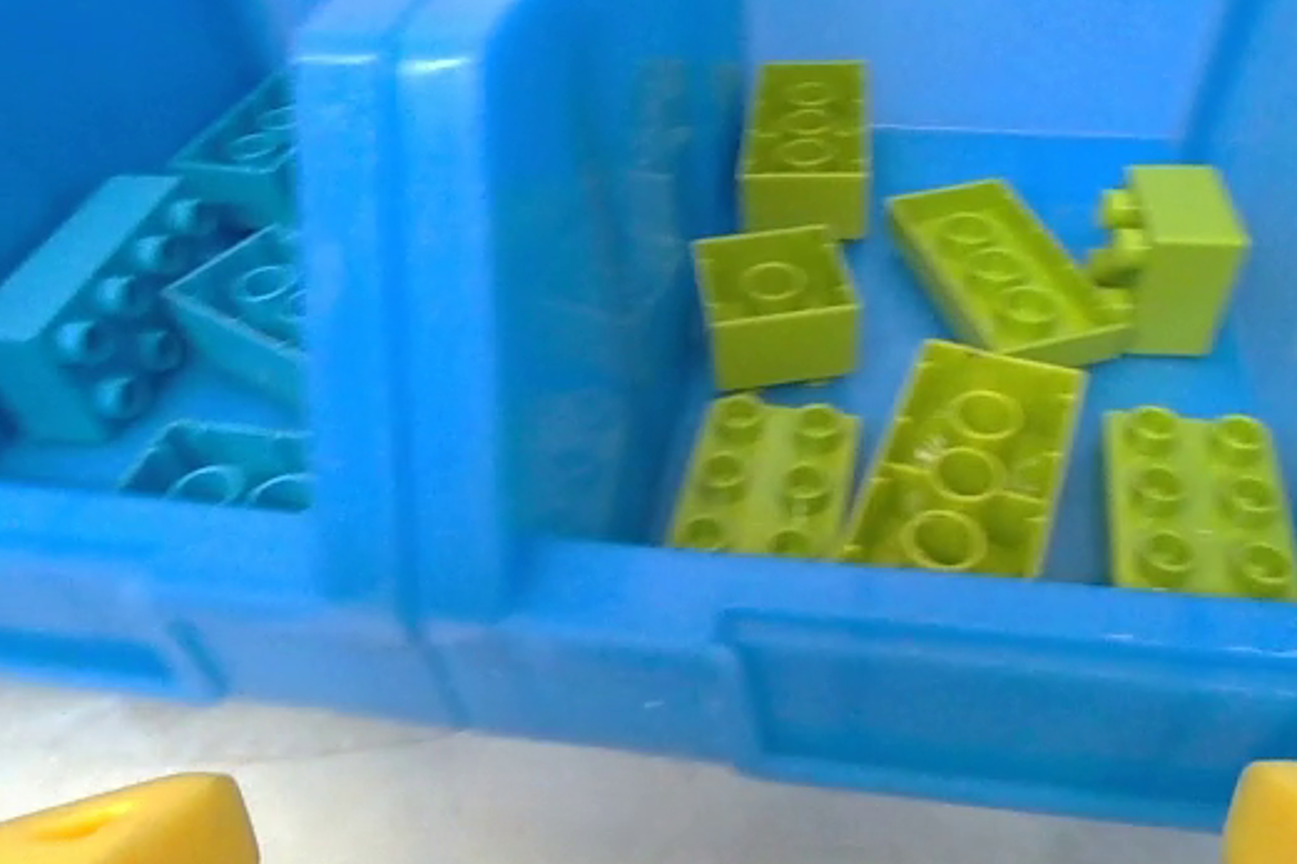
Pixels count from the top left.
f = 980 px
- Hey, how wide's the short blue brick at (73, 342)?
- Approx. 38 millimeters.
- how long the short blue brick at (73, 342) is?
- Approx. 65 millimeters.
